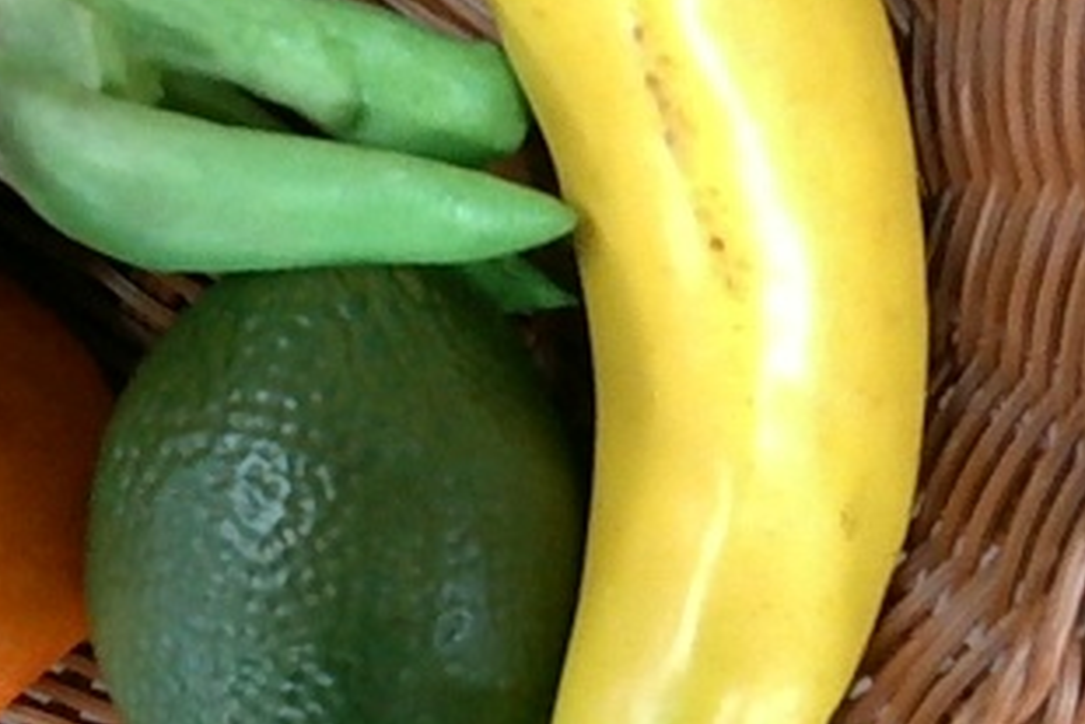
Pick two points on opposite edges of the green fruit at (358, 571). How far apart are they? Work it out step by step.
Physical size ≈ 5.7 cm
Edges: (89, 571), (575, 571)
Apparent size = 575 − 89 = 486 px
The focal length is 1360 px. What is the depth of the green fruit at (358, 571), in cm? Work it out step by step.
Depth = focal length × physical size / apparent size = 1360 × 5.7 / 486 = 16.0 cm
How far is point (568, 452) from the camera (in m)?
0.166
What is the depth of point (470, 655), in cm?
15.5
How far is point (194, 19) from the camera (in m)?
0.148
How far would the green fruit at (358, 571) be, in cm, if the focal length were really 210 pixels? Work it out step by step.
Depth = focal length × physical size / apparent size = 210 × 5.7 / 486 = 2.5 cm
